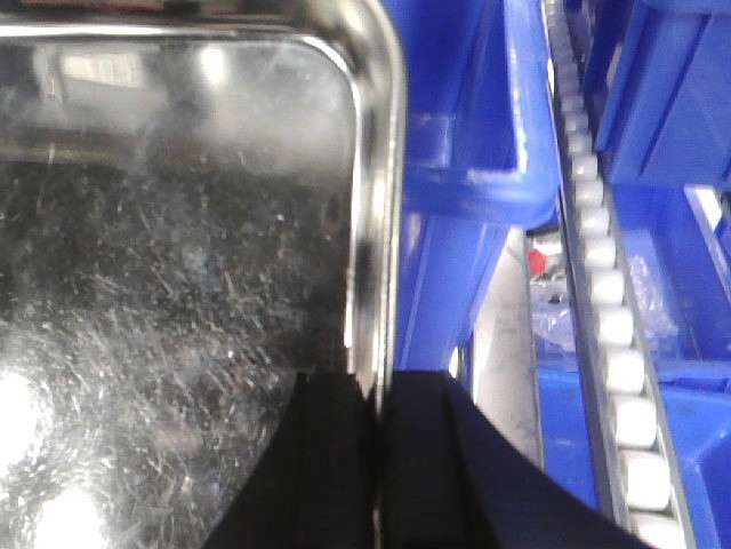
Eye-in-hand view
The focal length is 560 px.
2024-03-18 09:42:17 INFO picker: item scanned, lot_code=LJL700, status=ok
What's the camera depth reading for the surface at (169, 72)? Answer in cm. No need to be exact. 18
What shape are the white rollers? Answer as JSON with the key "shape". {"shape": "cylindrical"}
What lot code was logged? The logged lot code was LJL700.
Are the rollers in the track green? No, they are white.
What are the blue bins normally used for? Storing or carrying items
